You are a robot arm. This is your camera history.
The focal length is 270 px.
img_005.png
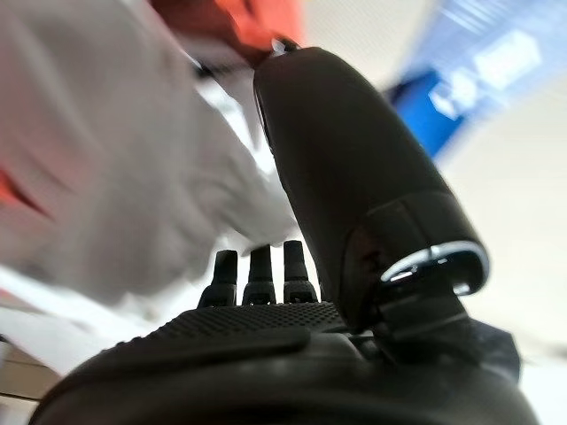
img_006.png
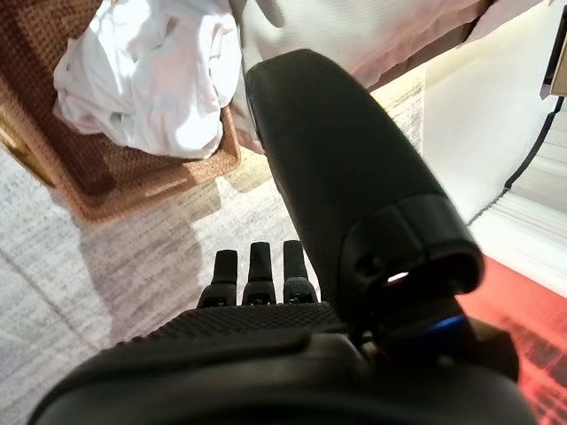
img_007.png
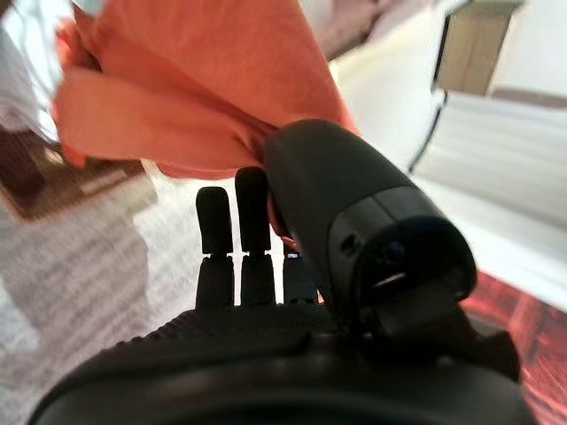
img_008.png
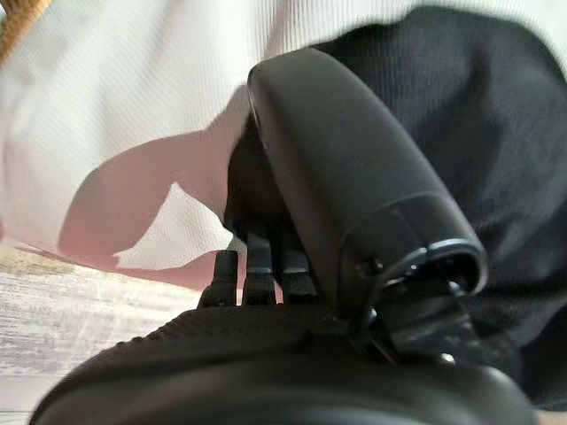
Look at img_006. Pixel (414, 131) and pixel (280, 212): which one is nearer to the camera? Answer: Pixel (280, 212)
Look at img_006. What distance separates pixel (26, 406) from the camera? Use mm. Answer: ~850 mm
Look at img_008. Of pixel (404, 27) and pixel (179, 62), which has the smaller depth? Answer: Pixel (404, 27)
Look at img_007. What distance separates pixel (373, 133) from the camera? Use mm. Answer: ~2052 mm
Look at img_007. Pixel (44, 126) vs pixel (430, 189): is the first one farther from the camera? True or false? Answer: False
